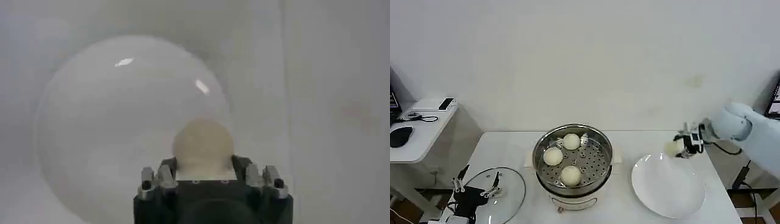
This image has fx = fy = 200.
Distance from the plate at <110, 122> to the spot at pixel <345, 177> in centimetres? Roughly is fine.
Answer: Around 42 cm
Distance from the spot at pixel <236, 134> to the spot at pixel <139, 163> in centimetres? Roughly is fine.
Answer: Around 21 cm
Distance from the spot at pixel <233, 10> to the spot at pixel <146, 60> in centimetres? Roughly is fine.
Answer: Around 23 cm
